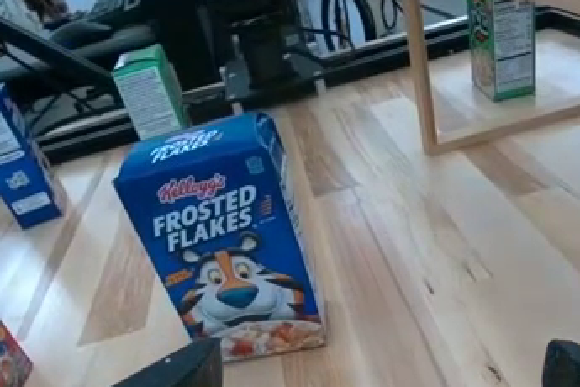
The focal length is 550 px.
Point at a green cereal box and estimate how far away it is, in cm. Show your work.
Position in the image: (500, 12)
Opposite edges: (469, 42), (533, 42)
Span in pixels = 533 - 469 = 64 px
True span ≈ 6.3 cm
Depth = focal length × true span / span in pixels = 550 × 6.3 / 64 = 54.1 cm
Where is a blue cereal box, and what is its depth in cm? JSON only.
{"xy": [204, 190], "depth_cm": 25.3}
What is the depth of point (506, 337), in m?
0.279
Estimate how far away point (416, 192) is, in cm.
42.7
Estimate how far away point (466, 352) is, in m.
0.277
